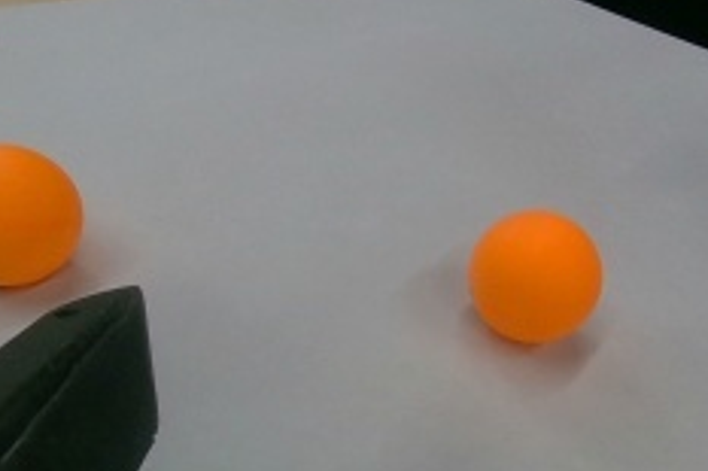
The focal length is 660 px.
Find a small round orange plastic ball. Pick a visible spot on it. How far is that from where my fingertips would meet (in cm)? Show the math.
Where the fingertips would meet: pixel (445, 314), depth: about 11.4 cm
Small round orange plastic ball: pixel (1, 211), depth: about 17.2 cm
Forward = object depth - fingertip depth = 17.2 - 11.4 = 5.8 cm
Right of the fingertips: about -11.1 cm
Down from the fingertips: about -2.3 cm
Total distance = sqrt(forward^2 + right^2 + down^2) = sqrt(5.8^2 + (-11.1)^2 + (-2.3)^2) = 12.7 cm
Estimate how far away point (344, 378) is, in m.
0.18
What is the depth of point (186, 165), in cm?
25.5
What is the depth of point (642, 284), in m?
0.24
